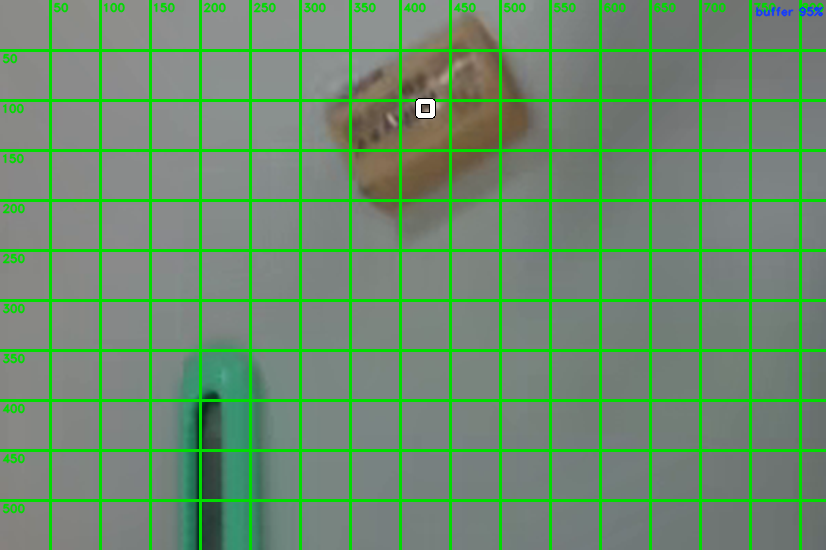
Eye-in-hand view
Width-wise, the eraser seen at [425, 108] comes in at 2.3 cm.
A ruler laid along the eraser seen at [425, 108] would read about 3.3 cm.
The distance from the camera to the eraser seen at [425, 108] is 29.3 cm.
